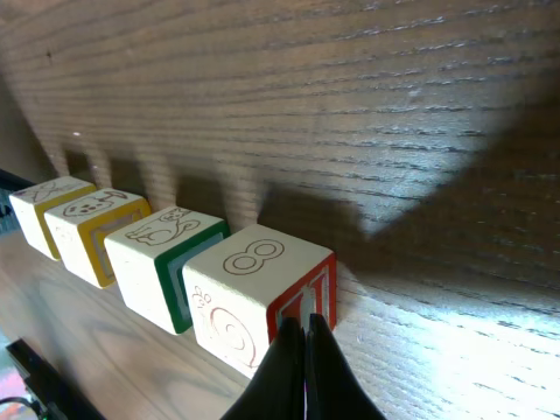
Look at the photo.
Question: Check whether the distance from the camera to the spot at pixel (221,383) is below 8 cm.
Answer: No

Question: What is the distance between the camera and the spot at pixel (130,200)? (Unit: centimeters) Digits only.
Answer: 15.8

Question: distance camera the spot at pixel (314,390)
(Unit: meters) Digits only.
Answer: 0.063

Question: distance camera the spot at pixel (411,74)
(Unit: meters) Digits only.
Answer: 0.074

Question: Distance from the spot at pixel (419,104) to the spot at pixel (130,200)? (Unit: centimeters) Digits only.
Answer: 12.4

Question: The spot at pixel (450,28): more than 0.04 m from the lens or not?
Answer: Yes

